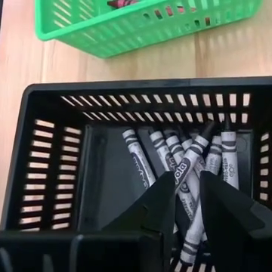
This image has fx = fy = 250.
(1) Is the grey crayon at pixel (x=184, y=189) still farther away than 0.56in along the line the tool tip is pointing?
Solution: yes
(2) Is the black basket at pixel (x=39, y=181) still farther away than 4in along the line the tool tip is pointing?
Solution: no
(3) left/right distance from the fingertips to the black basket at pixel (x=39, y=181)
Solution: left by 92mm
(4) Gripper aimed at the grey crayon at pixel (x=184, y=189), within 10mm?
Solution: no
